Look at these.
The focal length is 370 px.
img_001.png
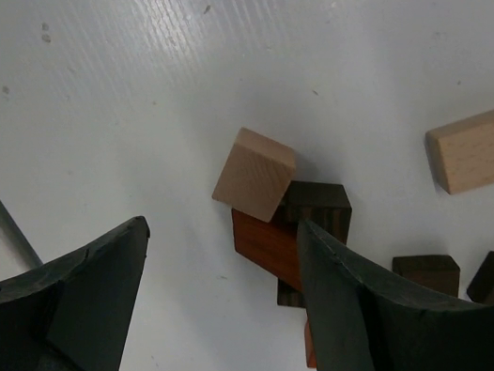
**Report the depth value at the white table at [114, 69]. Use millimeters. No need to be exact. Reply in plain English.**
The camera is 184 mm from the white table at [114, 69].

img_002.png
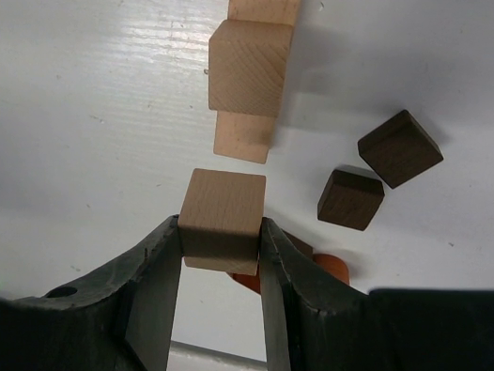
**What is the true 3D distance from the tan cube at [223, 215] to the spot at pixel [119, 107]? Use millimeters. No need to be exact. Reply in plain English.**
Roughly 116 mm in a straight line.

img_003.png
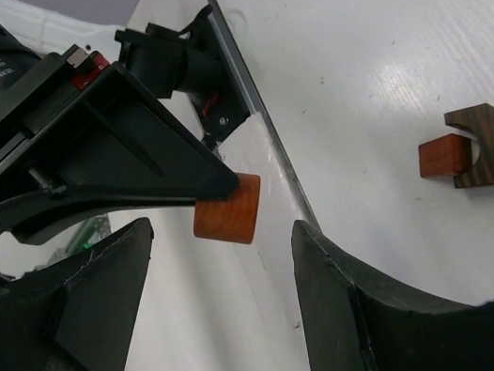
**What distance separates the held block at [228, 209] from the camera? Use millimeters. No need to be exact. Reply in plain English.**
I'd say 175 mm.

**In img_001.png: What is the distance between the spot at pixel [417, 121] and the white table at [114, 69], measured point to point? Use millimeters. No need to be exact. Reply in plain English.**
Looks like 152 mm.

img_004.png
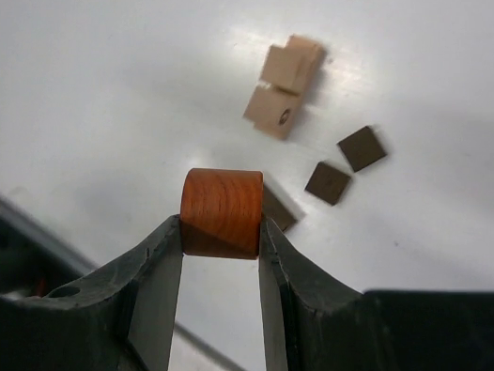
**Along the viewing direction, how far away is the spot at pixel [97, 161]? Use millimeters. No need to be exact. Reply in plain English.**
Roughly 450 mm from the viewpoint.

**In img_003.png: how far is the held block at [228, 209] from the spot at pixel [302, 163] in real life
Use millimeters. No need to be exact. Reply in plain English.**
Around 268 mm, point to point.

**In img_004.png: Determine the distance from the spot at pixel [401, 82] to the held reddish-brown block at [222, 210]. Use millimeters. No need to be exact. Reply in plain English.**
Around 234 mm, point to point.

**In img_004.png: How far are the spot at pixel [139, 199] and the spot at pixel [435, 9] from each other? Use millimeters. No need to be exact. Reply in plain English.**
Roughly 343 mm.

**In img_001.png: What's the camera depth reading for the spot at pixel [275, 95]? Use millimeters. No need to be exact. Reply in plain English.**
Roughly 181 mm.

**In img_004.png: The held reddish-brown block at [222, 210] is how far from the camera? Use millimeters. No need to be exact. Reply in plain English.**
It's roughly 140 mm from the lens.

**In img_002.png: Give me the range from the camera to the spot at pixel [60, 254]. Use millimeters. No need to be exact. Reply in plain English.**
309 mm or so.

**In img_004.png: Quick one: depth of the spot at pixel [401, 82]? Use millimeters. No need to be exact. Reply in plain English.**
Roughly 306 mm.

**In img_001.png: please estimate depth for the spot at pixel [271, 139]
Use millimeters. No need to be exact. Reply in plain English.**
Close to 189 mm.

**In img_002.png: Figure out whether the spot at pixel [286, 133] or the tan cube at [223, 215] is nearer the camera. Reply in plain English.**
The tan cube at [223, 215].

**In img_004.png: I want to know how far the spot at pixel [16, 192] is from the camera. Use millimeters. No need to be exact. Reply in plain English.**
Close to 521 mm.

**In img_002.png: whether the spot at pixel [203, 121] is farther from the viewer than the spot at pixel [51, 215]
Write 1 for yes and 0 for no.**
0

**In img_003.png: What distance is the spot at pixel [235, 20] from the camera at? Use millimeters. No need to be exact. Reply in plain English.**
I'd say 519 mm.

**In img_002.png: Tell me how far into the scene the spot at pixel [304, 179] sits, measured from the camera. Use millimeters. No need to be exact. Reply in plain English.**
Estimated at 224 mm.

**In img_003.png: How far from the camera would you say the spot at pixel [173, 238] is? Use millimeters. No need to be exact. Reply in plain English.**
The camera is 653 mm from the spot at pixel [173, 238].

